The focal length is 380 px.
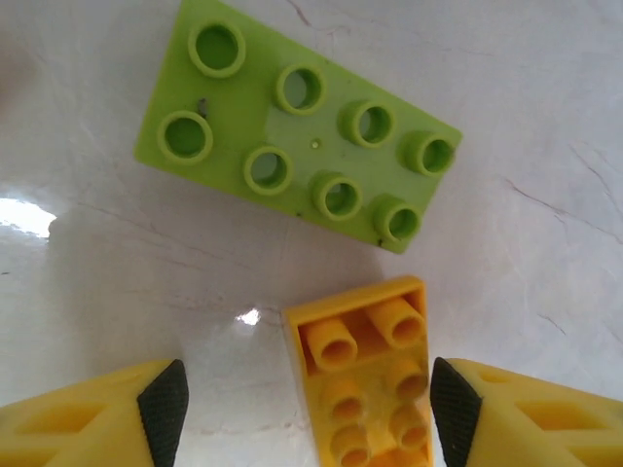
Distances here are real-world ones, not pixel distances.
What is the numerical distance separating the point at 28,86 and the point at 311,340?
0.240 ft

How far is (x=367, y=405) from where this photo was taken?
91 mm

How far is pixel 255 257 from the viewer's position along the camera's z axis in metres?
0.092

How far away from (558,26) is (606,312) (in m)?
0.101

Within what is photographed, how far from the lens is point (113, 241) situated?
0.269ft

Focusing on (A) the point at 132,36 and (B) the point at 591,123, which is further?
(B) the point at 591,123

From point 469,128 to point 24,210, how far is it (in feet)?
0.335

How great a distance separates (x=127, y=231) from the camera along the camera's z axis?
8.2 cm

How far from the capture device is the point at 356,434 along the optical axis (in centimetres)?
9.2

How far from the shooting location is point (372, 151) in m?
0.080

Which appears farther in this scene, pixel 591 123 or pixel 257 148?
pixel 591 123

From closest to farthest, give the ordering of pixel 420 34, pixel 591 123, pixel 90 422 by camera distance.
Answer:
1. pixel 90 422
2. pixel 420 34
3. pixel 591 123

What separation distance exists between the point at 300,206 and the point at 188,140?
0.085 feet

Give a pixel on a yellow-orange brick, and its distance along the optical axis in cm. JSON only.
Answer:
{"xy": [365, 394], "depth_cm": 9.0}

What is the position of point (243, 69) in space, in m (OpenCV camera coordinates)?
(-0.011, -0.030, 0.069)

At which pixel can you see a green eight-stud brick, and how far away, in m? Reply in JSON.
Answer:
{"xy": [297, 161], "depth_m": 0.077}

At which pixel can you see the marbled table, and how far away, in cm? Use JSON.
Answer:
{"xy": [526, 146], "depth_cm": 10.3}

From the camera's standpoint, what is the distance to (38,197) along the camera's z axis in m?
0.075

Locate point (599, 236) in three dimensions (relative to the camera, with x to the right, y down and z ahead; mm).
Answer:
(94, 1, 122)

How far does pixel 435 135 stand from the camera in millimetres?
80
